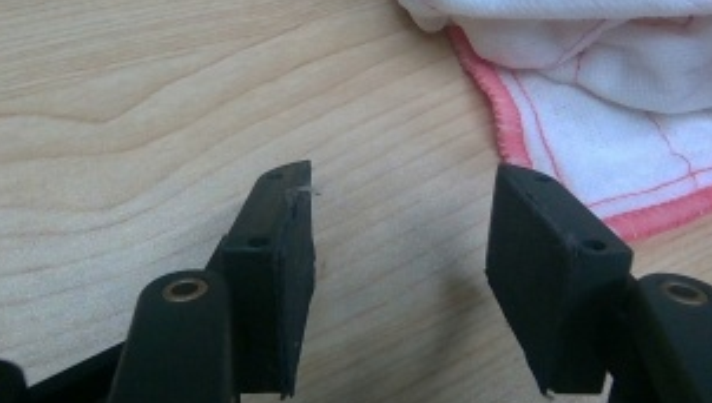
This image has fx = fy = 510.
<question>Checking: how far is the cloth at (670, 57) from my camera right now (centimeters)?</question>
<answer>Close to 12.0cm.</answer>
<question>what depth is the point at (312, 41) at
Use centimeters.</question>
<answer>It's 14.2cm away.</answer>
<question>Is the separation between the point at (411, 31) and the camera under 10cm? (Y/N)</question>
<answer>N</answer>
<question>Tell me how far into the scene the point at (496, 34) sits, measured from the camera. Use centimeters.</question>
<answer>About 12.7cm from the camera.</answer>
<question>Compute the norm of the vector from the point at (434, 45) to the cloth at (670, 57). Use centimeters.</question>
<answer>Looks like 5.9cm.</answer>
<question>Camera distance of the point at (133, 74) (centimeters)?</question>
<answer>Maybe 13.2cm.</answer>
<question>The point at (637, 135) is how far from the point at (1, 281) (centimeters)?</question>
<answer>Estimated: 15.4cm.</answer>
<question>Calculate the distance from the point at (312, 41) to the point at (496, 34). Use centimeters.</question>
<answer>My estimate is 5.0cm.</answer>
